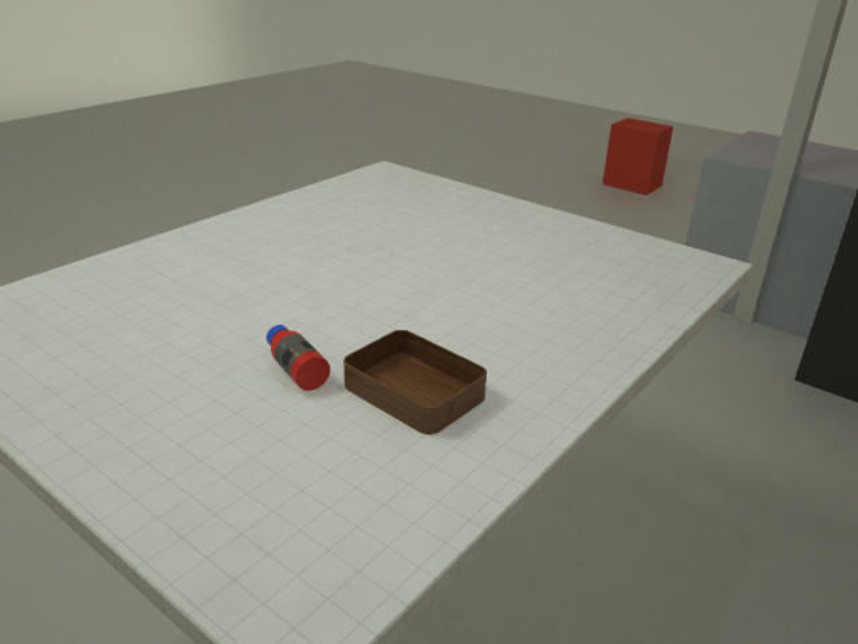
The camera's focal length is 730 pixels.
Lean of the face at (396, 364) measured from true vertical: 90°
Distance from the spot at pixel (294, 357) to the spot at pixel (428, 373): 16 cm
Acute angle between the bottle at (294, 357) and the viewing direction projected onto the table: 35°
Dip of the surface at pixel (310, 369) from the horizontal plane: 89°
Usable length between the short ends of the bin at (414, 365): 14 cm
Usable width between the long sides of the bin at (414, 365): 10 cm
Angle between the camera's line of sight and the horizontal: 30°
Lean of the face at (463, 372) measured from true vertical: 1°
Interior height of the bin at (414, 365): 3 cm
